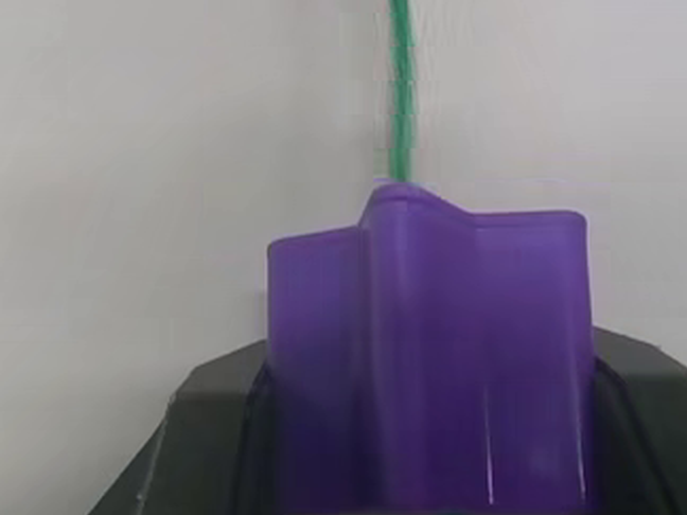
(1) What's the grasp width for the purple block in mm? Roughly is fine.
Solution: 31mm
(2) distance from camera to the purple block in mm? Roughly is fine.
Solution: 77mm
